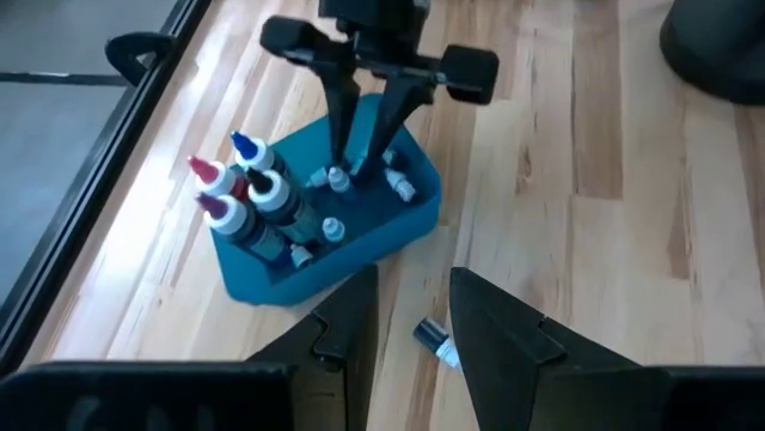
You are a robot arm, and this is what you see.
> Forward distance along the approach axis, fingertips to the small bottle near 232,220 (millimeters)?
About 171 mm.
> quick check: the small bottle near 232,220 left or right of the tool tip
Pretty sure it's left.
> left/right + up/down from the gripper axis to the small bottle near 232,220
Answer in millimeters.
It's 123 mm left and 43 mm down.
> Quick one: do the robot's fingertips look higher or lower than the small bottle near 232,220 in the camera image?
In the camera image, the robot's fingertips appear lower than the small bottle near 232,220.
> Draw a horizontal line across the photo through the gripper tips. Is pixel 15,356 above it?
No.
